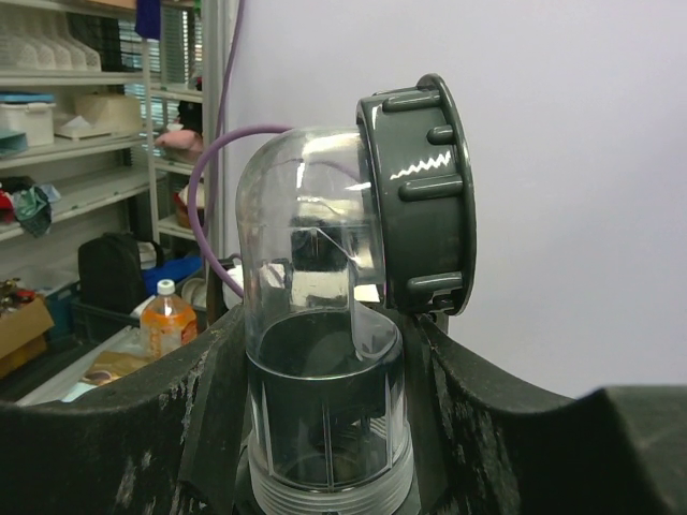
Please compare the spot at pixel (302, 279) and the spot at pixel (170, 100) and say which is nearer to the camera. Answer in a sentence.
The spot at pixel (302, 279) sits closer.
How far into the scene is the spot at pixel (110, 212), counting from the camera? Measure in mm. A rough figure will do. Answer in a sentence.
The depth is 2675 millimetres.
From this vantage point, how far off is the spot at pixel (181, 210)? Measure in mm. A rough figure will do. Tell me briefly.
Approximately 2561 millimetres.
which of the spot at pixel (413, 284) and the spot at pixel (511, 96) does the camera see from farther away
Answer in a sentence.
The spot at pixel (511, 96) is the farther one.
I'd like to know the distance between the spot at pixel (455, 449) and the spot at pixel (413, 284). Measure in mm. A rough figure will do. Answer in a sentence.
The distance is about 36 millimetres.
